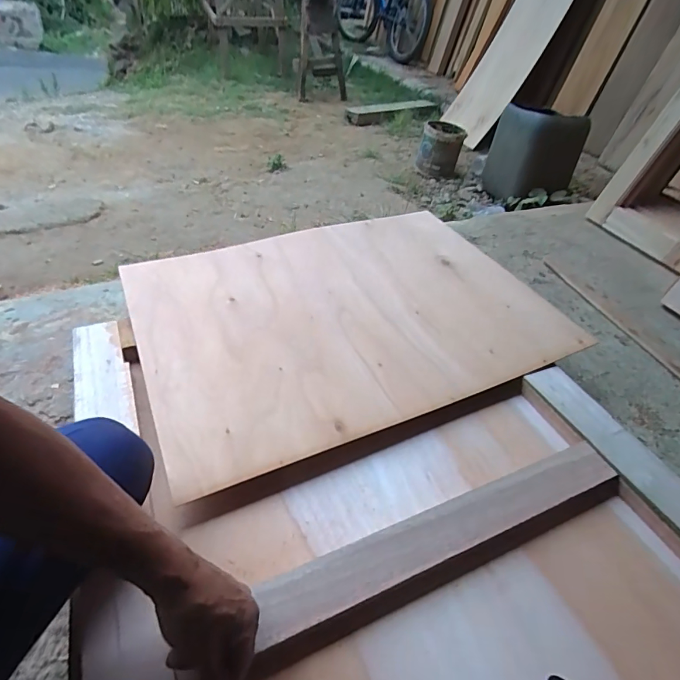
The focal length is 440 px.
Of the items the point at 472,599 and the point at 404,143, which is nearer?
the point at 472,599

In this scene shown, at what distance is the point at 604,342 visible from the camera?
37.47 inches

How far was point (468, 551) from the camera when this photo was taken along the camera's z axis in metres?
0.521

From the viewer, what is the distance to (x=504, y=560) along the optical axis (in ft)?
1.748

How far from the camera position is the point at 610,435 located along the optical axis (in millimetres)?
655

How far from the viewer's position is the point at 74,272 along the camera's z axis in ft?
3.984

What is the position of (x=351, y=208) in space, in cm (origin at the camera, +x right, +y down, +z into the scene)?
(4.3, -46.9, 157.8)

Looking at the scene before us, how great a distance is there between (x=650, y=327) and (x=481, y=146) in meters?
1.501

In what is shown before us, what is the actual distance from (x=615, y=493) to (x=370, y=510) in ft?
1.109

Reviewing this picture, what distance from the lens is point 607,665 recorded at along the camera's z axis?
0.462 m

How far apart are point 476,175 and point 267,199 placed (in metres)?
0.968

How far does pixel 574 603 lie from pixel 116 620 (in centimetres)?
48.9

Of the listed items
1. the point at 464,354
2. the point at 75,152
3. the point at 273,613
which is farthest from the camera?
the point at 75,152

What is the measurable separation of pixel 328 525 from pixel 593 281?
93.5cm

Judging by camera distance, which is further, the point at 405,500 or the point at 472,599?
the point at 405,500

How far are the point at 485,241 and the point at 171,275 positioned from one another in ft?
2.858

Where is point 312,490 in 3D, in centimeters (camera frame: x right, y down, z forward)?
(-3.7, 20.1, 59.3)

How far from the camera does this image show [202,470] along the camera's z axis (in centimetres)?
55.6

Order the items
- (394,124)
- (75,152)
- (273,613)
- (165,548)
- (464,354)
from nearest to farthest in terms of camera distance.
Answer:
(165,548), (273,613), (464,354), (75,152), (394,124)

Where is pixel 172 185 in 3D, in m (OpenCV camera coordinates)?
(-0.646, -0.596, 1.714)

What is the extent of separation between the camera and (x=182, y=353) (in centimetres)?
72.5

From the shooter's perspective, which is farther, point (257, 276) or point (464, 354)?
point (257, 276)

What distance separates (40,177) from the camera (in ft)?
5.754
